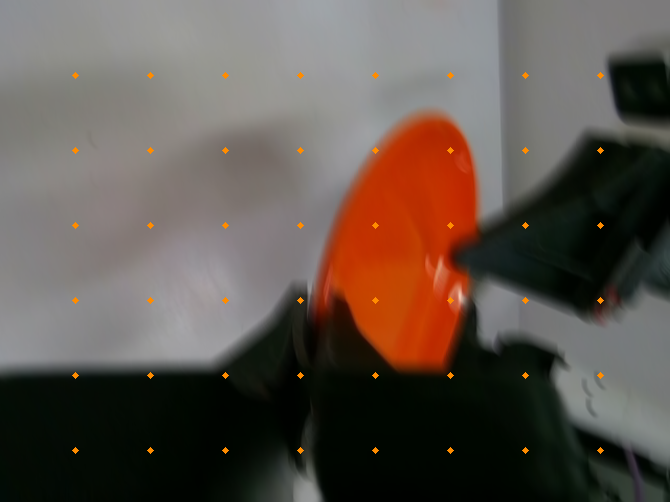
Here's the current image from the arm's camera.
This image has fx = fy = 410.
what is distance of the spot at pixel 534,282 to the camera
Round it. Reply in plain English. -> Looking through the camera, the spot at pixel 534,282 is about 24 cm away.
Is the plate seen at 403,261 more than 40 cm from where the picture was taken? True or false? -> False.
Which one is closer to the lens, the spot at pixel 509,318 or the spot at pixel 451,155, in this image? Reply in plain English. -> In the depth comparison of the spot at pixel 509,318 and the spot at pixel 451,155, the closer one is the spot at pixel 451,155.
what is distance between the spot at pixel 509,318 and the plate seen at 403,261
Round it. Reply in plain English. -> The segment joining the spot at pixel 509,318 and the plate seen at 403,261 has a length of 65 cm.
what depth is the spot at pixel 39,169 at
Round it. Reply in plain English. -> In this image, the depth of the spot at pixel 39,169 is roughly 22 cm.
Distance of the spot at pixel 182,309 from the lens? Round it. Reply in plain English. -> From where the picture was taken, the spot at pixel 182,309 is about 29 cm away.
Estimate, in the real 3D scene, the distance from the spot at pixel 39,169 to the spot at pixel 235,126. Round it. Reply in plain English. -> The distance of the spot at pixel 39,169 from the spot at pixel 235,126 is about 13 cm.
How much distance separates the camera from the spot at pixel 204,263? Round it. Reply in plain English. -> From the lens, the spot at pixel 204,263 is about 30 cm away.
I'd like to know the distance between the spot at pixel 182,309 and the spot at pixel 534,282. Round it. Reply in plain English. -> The estimated distance from the spot at pixel 534,282 to the spot at pixel 182,309 is 23 cm.
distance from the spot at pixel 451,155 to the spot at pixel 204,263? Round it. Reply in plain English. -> distance from the spot at pixel 451,155 to the spot at pixel 204,263 is roughly 19 cm
